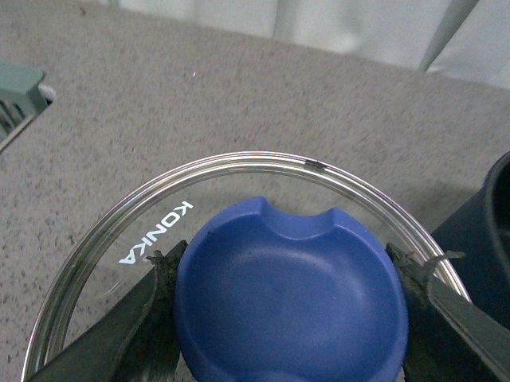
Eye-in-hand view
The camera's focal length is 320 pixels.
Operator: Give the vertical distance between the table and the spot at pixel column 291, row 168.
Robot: 3.0 in.
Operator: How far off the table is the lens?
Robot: 7.5 in.
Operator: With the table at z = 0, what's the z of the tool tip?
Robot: 4.0 in.
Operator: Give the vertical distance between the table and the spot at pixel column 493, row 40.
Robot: 1.9 in.
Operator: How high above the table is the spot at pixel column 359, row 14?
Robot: 1.8 in.
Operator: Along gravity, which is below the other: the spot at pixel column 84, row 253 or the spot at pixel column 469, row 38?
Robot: The spot at pixel column 469, row 38.
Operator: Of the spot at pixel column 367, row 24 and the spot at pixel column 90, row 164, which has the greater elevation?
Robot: The spot at pixel column 367, row 24.
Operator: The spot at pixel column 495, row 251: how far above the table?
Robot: 3.2 in.
